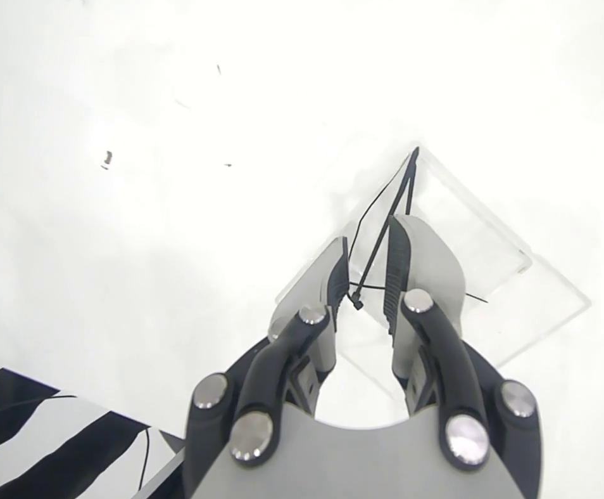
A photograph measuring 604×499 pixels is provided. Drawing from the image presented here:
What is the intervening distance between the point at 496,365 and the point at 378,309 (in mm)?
78

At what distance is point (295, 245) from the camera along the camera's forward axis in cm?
17.0

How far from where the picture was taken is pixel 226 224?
0.594 feet

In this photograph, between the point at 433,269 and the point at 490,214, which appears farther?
the point at 490,214

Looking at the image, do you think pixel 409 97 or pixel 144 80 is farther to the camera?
pixel 144 80

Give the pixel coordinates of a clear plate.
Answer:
[501,252]

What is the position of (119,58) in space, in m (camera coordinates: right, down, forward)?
(-0.093, -0.102, 0.169)

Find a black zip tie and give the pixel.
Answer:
(404,184)

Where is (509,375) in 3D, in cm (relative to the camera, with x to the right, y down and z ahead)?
(12.4, 7.6, 14.9)

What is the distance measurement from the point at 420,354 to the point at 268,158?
125 mm

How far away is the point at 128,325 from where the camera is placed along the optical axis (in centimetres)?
23.8

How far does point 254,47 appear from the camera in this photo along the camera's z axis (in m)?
0.14

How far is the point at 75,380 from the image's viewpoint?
0.28 metres

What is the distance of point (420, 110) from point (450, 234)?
0.210 feet

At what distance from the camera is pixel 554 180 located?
0.11m

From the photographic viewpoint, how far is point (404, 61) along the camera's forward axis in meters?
0.12

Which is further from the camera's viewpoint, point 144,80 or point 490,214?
point 144,80

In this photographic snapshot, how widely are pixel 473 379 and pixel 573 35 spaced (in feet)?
0.47

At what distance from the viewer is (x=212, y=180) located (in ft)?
0.57
